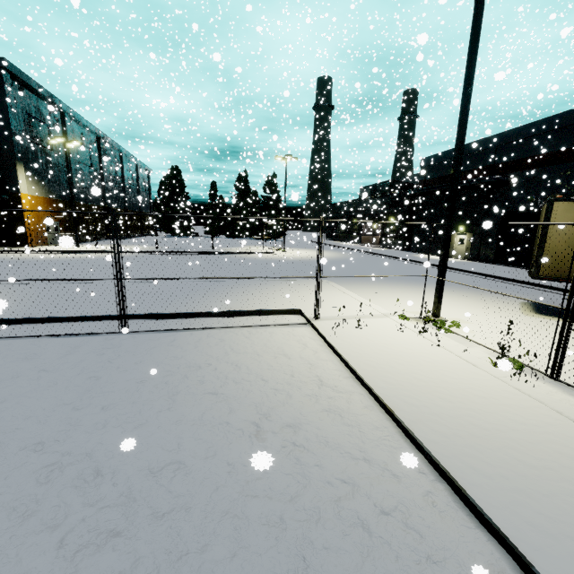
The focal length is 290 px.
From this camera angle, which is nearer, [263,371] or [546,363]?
[263,371]

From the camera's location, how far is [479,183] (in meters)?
25.1

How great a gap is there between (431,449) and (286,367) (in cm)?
296

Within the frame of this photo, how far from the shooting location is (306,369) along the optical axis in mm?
5816

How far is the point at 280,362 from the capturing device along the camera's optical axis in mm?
6059

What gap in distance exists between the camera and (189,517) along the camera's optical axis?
9.18 ft

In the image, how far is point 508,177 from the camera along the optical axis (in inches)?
936

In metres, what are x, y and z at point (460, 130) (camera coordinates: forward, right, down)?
(8.07, 4.88, -4.40)

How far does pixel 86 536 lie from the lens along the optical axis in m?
2.61

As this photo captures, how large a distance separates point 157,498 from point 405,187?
5117 centimetres

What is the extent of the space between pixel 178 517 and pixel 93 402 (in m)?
2.69

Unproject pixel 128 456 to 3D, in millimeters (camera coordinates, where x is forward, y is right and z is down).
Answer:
(3529, -1947, 2079)

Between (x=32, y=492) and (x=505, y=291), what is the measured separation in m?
18.2

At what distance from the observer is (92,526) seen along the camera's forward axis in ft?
8.84

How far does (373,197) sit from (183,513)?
47.3m

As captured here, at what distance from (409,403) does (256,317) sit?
18.3 feet

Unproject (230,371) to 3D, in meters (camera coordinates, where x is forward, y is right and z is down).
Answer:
(5.62, -1.12, 1.66)

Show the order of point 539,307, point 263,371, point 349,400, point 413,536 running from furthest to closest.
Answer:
point 539,307 > point 263,371 > point 349,400 > point 413,536

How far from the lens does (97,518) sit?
2.77m

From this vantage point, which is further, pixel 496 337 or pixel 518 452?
pixel 496 337

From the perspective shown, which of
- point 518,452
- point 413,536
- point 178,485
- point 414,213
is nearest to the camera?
point 413,536

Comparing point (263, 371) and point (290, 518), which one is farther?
point (263, 371)

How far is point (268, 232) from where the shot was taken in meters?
55.3
